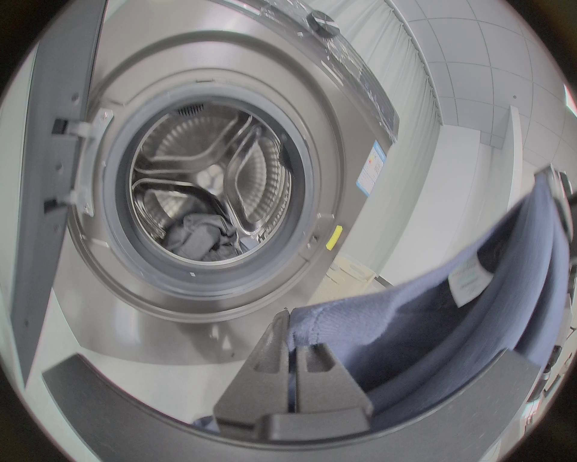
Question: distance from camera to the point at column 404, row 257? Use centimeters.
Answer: Depth: 195.8 centimeters.

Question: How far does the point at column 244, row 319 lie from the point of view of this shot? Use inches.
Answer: It's about 12.4 inches away.

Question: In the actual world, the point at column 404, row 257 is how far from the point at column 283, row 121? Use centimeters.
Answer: Close to 253.5 centimeters.

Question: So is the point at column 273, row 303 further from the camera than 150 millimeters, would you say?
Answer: yep

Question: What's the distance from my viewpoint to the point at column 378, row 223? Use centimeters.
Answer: 149.6 centimeters or so.

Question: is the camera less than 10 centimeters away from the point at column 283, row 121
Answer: nope

